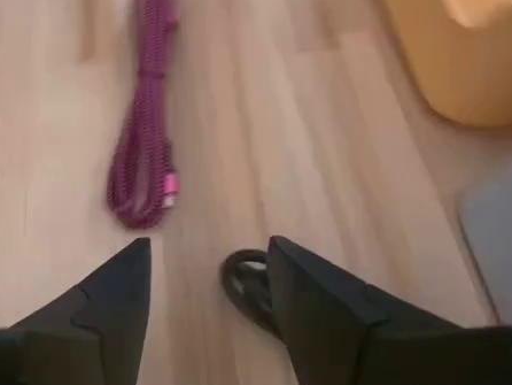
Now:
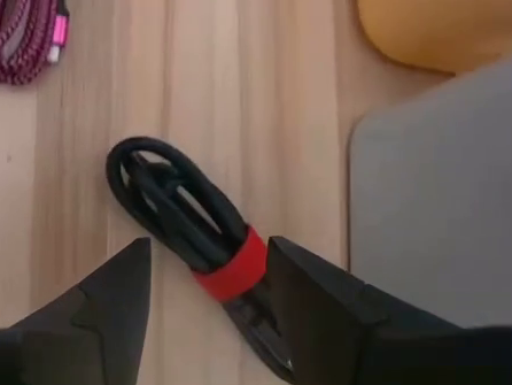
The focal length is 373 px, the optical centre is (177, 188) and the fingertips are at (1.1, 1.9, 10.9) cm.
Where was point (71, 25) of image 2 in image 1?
[181, 178]
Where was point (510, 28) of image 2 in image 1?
out of view
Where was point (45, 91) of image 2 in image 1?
[168, 228]
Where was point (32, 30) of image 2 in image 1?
[152, 189]
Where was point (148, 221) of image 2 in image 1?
[263, 321]
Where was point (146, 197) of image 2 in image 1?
[260, 301]
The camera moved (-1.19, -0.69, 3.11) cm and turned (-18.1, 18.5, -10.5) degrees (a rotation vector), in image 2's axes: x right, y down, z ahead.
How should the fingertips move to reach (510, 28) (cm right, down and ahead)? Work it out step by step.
In image 1: out of view, so can't triangulate
Depth by eye ≈ 14.9 cm
Right of the camera ≈ 13.5 cm
Down from the camera ≈ -6.5 cm
Offset = (right, down, depth) - fingertips = (13.5, -6.5, 14.9) - (1.1, 1.9, 10.9) = (12.4, -8.4, 4.0) cm
Would the fingertips close on that exact spot? no
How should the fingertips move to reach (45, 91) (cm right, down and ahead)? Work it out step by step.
In image 1: (168, 228)
Lens distortion: small
Without the rotation = (168, 228) rotated by (18.1, -18.5, 10.5) degrees = (44, 93)
Disparity in y = 93 - 91 = 2 px, too small to triangulate
Depth by eye ≈ 14.2 cm
Right of the camera = (x - centre x) × depth / focal length = (45 - 177) × 14.2 / 373 = -5.0 cm
Down from the camera = (y - centre y) × depth / focal length = (91 - 188) × 14.2 / 373 = -3.7 cm
Offset = (right, down, depth) - fingertips = (-5.0, -3.7, 14.2) - (1.1, 1.9, 10.9) = (-6.1, -5.6, 3.3) cm
Would the fingertips close on that exact spot? no
